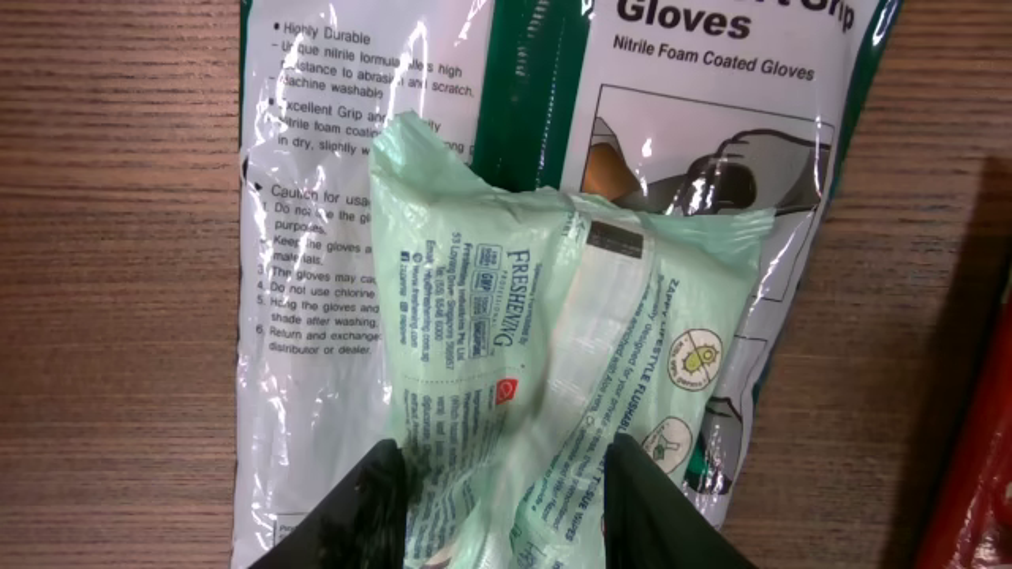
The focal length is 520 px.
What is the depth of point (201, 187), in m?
0.128
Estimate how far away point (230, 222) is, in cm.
13.0
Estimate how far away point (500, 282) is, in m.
0.089
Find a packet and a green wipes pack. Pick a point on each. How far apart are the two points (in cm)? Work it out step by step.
Packet: at (675, 111), depth ≈ 10.5 cm
Green wipes pack: at (563, 299), depth ≈ 9.3 cm
Difference across the image ≈ 4.5 cm
Depth difference = 10.5 - 9.3 = 1.2 cm
Total distance = √(difference across the image² + depth difference²) = √(4.5² + 1.2²) = 4.7 cm
